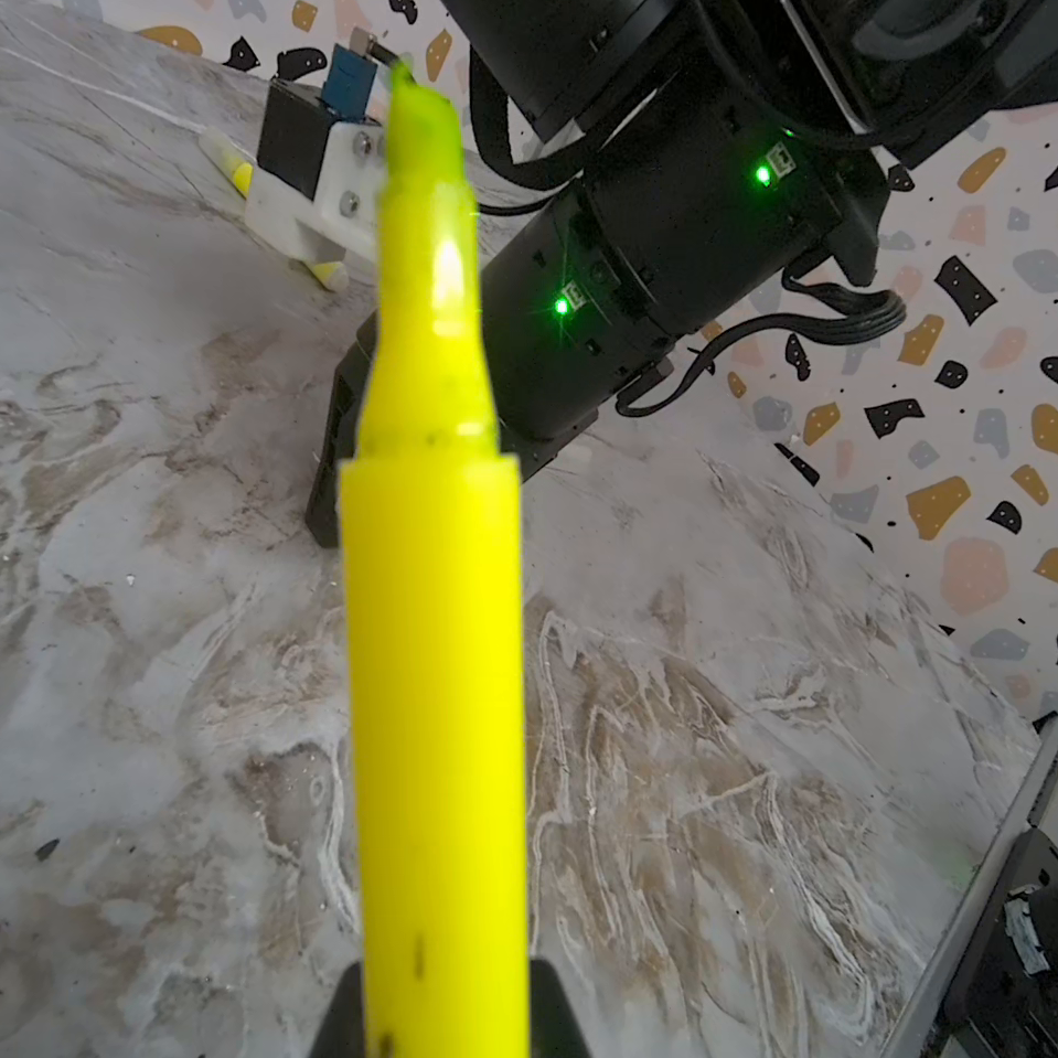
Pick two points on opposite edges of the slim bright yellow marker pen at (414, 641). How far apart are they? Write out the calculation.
Physical size ≈ 1.4 cm
Opposite edges: (350, 643), (521, 640)
Size in pixels = √((521 − 350)² + (643 − 640)²) = 171 px
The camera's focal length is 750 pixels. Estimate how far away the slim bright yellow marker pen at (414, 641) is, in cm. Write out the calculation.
Distance = focal length × physical size ÷ size in pixels = 750 × 1.4 ÷ 171 = 6.1 cm
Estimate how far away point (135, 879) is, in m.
0.197
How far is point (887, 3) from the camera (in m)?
0.155
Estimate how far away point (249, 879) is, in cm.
21.3
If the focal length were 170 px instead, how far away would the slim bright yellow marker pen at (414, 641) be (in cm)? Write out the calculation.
Distance = focal length × physical size ÷ size in pixels = 170 × 1.4 ÷ 171 = 1.4 cm
